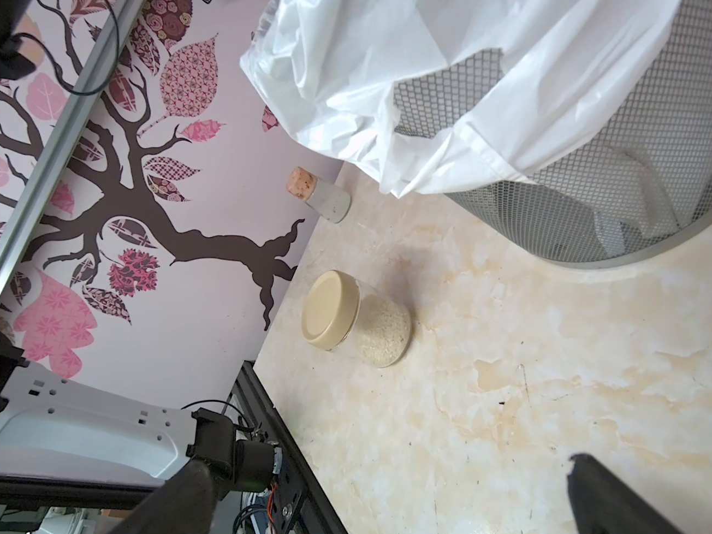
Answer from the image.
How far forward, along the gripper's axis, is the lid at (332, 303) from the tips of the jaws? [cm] 27.7 cm
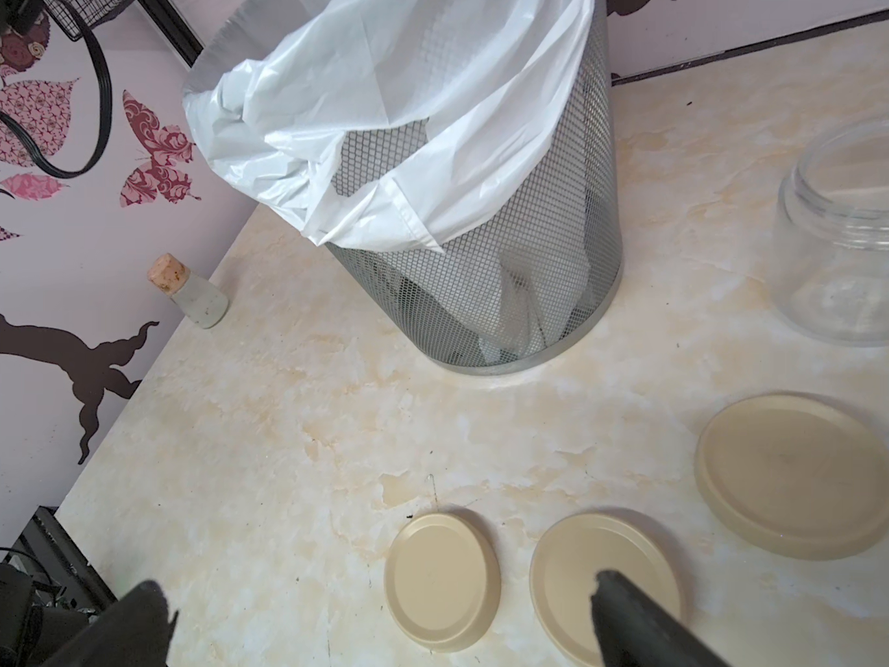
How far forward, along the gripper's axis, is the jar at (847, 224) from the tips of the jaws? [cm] 16.7 cm
